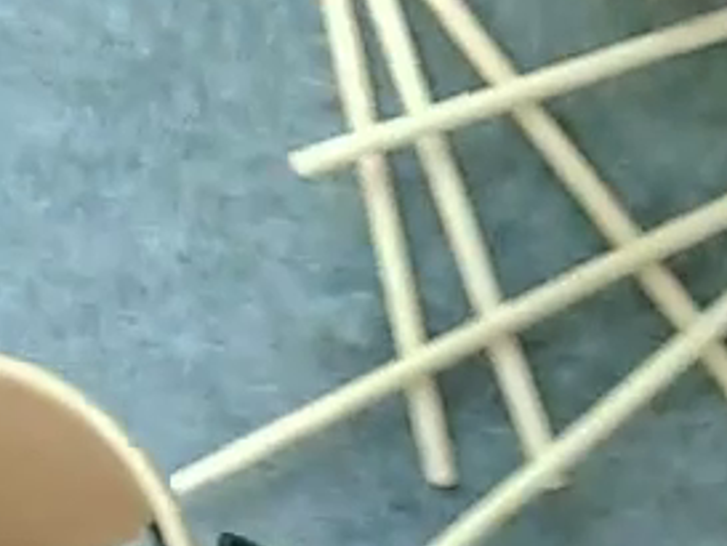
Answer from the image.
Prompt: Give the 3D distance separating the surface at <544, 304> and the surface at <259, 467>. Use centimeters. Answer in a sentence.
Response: Going straight from the surface at <544, 304> to the surface at <259, 467> covers 7 centimeters.

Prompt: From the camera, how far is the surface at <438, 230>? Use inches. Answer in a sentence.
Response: Along the camera's viewing axis, the surface at <438, 230> is 10 inches out.

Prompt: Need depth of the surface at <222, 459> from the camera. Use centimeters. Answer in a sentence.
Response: Seen from the camera, the surface at <222, 459> lies at a depth of 26 centimeters.

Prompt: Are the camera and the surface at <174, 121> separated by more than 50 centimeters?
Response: No

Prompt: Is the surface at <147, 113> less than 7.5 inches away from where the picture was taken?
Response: No

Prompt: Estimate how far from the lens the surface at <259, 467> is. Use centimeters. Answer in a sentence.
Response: The depth of the surface at <259, 467> is 26 centimeters.

